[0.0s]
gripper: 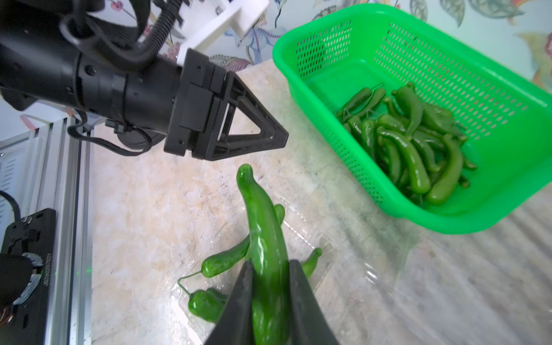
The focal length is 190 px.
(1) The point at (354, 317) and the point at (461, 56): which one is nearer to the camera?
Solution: point at (354, 317)
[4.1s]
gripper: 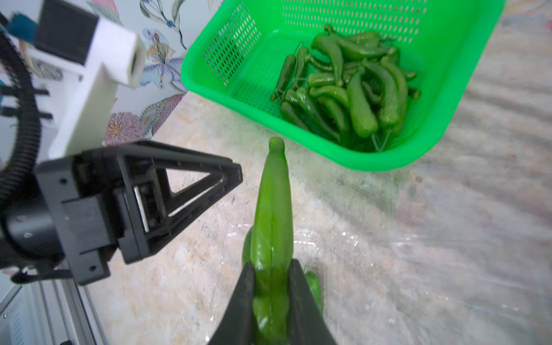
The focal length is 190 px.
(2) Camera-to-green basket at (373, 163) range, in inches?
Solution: 7.0
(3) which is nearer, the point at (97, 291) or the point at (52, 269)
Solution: point at (52, 269)
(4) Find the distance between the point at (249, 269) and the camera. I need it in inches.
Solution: 3.0
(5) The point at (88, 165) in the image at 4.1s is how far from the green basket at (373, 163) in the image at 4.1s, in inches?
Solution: 8.1
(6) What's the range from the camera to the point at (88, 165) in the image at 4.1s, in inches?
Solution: 4.1
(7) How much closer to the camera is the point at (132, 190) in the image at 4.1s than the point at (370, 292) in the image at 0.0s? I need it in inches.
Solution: 5.5
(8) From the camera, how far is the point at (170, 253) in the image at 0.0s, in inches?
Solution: 11.3
